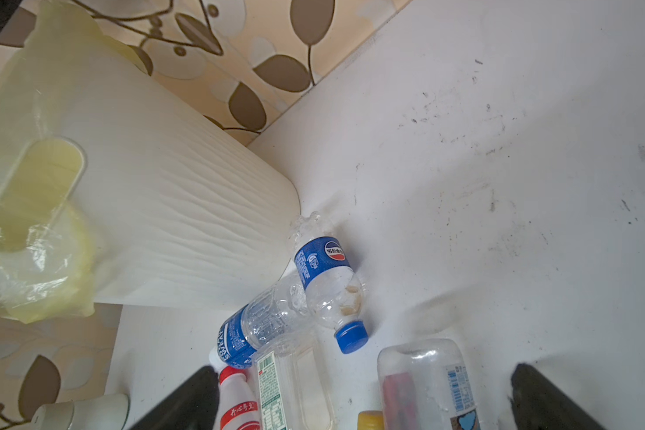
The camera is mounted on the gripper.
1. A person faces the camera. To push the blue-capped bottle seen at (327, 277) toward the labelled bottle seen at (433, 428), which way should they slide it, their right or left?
left
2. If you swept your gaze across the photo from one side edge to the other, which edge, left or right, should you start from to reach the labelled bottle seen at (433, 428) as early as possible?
right
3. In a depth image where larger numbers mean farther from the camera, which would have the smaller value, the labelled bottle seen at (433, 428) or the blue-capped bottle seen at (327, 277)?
the labelled bottle
